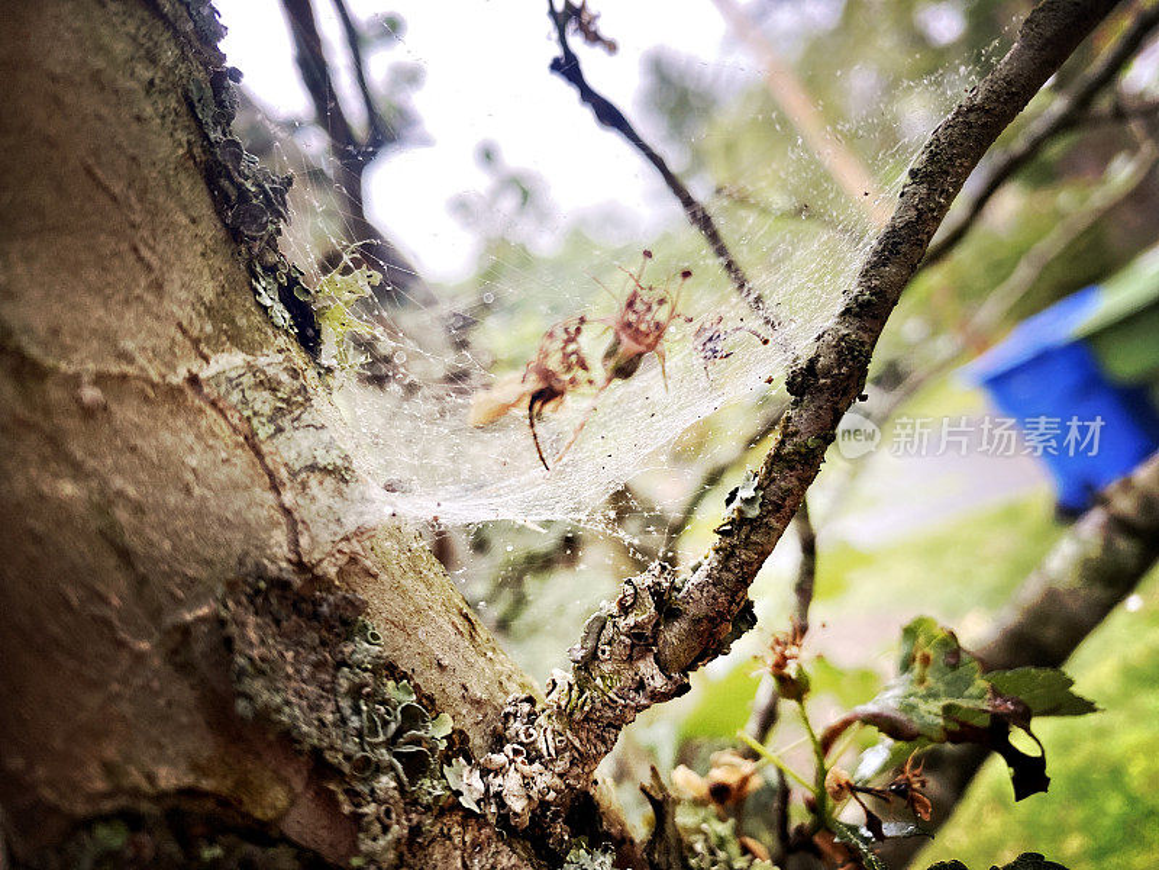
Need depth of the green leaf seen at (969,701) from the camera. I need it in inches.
7.2
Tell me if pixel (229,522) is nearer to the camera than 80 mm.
No
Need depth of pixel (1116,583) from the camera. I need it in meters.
0.258
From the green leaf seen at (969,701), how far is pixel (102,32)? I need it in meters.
0.221
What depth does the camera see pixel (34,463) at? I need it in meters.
0.120
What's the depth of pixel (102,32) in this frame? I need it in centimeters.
13.7
